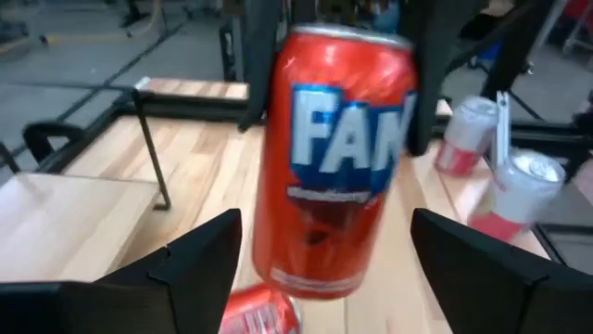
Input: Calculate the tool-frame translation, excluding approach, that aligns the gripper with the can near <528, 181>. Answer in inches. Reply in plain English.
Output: The sideways and vertical offset from the gripper's axis to the can near <528, 181> is 10.0 in to the right and 2.9 in down.
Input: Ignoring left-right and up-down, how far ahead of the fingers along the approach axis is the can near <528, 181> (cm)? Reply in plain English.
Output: The axial distance from the jaws to the can near <528, 181> is 22.3 cm.
